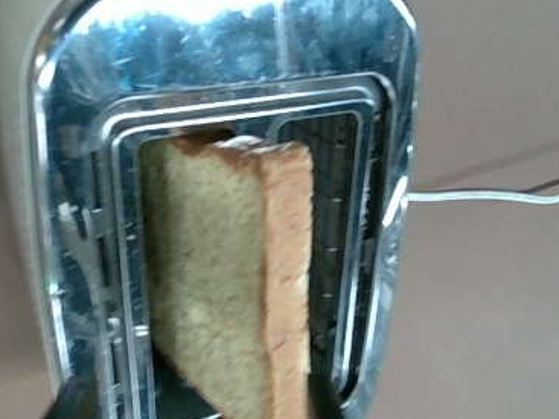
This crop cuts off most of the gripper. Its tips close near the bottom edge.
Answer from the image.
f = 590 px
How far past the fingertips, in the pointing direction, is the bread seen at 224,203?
2.3 cm
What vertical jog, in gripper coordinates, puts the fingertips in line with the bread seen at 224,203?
up 5.2 cm
